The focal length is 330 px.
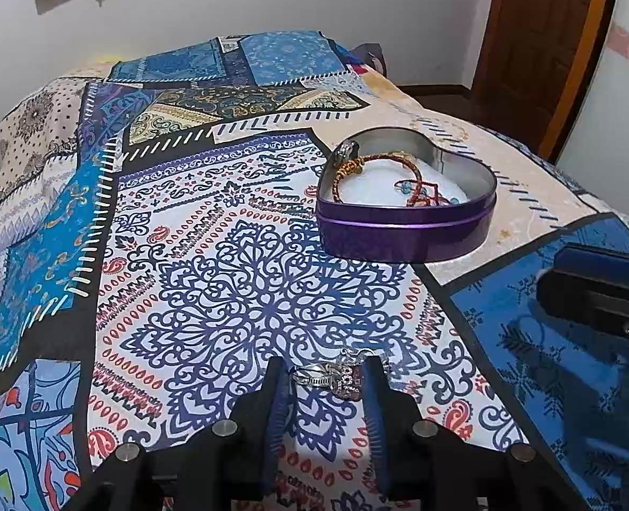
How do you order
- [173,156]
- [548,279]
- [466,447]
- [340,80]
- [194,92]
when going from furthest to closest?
[340,80] > [194,92] > [173,156] > [548,279] > [466,447]

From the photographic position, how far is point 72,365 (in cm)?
11.2

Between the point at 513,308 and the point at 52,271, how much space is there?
265 millimetres

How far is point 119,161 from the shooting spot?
243mm

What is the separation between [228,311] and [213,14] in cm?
140.9

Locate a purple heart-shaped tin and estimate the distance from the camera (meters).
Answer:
[406,232], 0.153 meters

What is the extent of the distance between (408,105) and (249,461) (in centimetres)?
36.2

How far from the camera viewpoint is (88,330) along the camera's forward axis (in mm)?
130

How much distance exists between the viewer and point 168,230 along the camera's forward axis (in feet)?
0.653

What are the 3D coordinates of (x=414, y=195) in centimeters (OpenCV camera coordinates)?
(5.2, -3.2, 16.5)

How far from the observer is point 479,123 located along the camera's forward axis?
1.649m

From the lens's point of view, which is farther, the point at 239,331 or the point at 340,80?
the point at 340,80

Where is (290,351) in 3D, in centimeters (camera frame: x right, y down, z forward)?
(-1.1, 4.2, 13.9)

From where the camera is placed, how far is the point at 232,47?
63.7 centimetres

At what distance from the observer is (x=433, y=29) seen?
148.7 cm

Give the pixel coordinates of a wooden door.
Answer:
(544, 22)

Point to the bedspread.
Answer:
(230,272)

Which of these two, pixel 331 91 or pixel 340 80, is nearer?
pixel 331 91

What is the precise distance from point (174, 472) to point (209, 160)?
23.1 centimetres

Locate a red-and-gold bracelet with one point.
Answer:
[369,168]

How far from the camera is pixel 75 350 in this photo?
4.68 inches
